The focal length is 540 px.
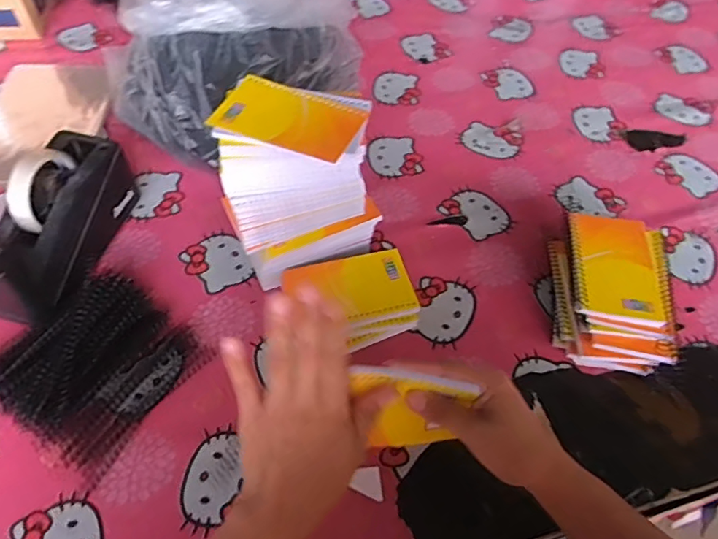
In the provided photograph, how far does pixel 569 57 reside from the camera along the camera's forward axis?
93.2cm

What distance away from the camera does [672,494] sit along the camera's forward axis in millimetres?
501

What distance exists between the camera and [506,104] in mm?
835

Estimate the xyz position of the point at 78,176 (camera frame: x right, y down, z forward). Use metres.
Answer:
(-0.299, -0.099, 0.574)

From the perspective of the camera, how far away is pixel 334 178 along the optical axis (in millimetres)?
517

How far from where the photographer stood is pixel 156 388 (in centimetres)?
53.3

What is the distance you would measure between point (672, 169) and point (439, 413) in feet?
1.949

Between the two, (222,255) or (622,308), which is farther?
(222,255)

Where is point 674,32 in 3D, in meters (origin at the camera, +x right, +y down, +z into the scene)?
(0.602, -0.451, 1.028)

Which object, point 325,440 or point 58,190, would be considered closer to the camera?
point 325,440

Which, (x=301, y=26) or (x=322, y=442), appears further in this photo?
(x=301, y=26)

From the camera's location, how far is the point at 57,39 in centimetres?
88.1

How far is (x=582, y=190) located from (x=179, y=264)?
0.532 metres

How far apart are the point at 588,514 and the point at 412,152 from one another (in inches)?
19.90

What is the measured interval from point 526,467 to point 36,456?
426 millimetres

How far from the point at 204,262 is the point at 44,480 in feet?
0.869

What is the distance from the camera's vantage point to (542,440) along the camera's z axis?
1.324ft

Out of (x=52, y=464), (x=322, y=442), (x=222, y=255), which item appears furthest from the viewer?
(x=222, y=255)

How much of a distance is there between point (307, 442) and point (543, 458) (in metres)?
0.174

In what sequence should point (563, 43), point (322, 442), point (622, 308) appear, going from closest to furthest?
point (322, 442)
point (622, 308)
point (563, 43)

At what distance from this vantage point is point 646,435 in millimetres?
540

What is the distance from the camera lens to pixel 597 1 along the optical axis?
3.543ft

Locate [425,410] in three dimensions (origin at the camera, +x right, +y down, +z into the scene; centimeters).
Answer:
(5.1, 10.8, 41.3)
